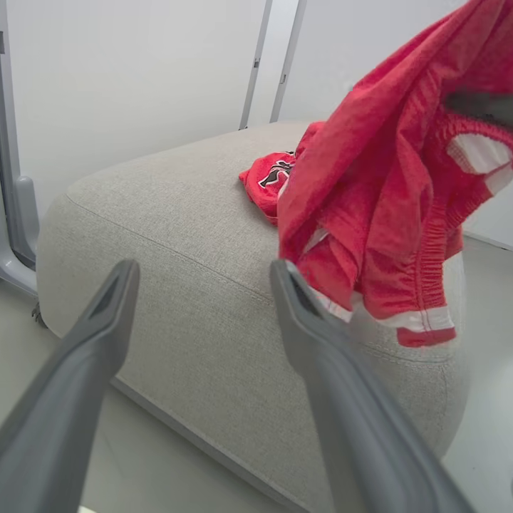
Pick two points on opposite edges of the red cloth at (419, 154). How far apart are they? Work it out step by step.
Physical size ≈ 10.8 cm
Edge pixels: (331, 116), (499, 188)
Apparent size = √((499 − 331)² + (188 − 116)²) = 183 px
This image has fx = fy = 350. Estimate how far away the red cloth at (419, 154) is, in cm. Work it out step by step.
Distance = focal length × physical size / apparent size = 350 × 10.8 / 183 = 20.7 cm
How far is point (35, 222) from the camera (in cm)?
76.9
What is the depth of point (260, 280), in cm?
35.7
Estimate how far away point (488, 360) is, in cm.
81.5
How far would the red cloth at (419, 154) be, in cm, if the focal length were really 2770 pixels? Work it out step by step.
Distance = focal length × physical size / apparent size = 2770 × 10.8 / 183 = 163.5 cm
